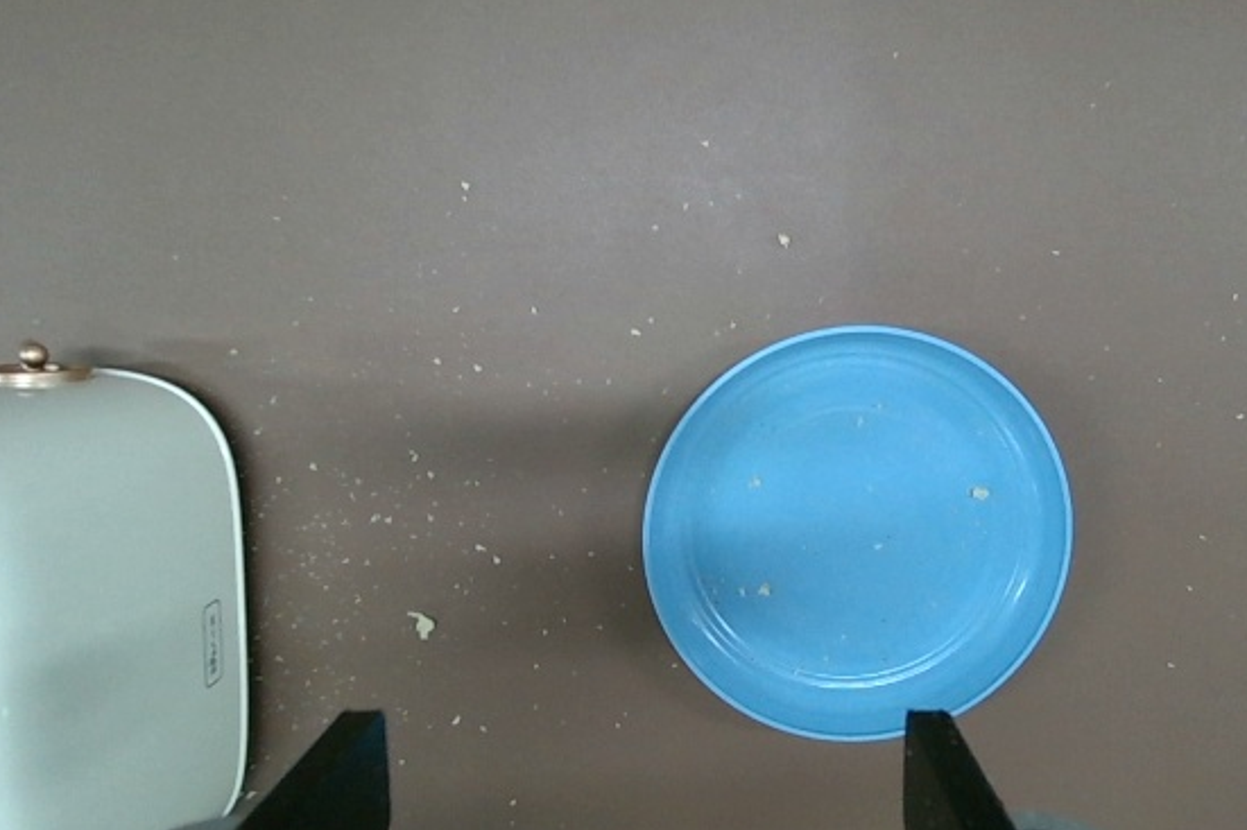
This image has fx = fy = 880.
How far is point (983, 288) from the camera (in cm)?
41.7
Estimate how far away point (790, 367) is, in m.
0.40
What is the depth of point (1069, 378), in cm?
42.4
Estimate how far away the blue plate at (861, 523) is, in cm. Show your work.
Physical size ≈ 19.9 cm
Edge pixels: (657, 605), (1058, 457)
Size in the image = sqrt((1058 - 657)^2 + (605 - 457)^2) = 427 px
Depth = focal length * physical size / size in the image = 880 * 19.9 / 427 = 41.0 cm
